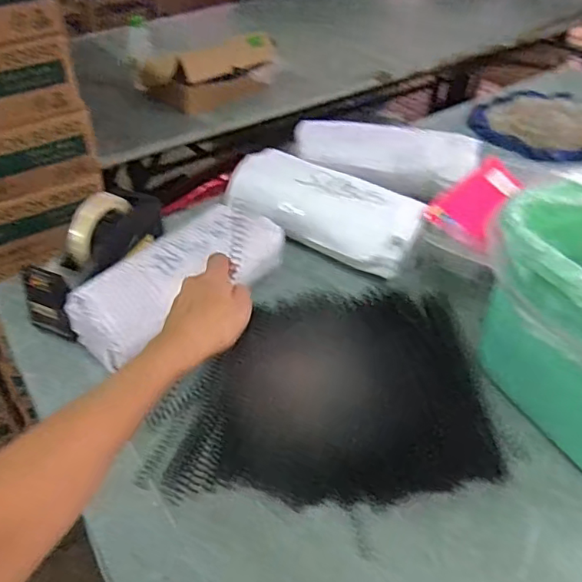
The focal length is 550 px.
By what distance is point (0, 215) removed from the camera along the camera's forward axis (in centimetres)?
105.9

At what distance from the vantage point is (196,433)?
517 mm

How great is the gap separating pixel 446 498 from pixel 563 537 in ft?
0.301

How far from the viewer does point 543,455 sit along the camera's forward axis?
1.779ft

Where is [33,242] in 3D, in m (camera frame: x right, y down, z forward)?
(-0.572, -0.108, 1.146)

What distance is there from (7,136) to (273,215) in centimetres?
62.9

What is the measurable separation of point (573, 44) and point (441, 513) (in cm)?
244.5

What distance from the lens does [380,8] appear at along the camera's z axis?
2557mm

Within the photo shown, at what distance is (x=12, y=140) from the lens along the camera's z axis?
1028mm

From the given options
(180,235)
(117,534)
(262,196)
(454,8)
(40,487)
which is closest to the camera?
(40,487)

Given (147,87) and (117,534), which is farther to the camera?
(147,87)

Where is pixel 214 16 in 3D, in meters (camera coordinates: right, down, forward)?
(-0.256, -0.877, 1.759)

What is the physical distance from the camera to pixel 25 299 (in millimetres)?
640

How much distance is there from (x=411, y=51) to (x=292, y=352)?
212.4cm

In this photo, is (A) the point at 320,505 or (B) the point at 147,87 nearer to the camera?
(A) the point at 320,505

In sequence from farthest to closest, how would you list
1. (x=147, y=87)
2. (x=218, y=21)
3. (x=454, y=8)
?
1. (x=454, y=8)
2. (x=218, y=21)
3. (x=147, y=87)

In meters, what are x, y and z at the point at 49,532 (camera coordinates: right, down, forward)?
(-0.154, 0.153, 0.326)

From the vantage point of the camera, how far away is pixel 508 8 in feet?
8.021

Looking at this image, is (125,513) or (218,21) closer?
(125,513)

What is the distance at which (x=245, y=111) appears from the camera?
62.05 inches

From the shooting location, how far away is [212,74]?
1.433m

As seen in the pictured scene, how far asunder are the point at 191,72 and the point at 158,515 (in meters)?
1.210

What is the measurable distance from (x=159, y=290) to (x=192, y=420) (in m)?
0.147
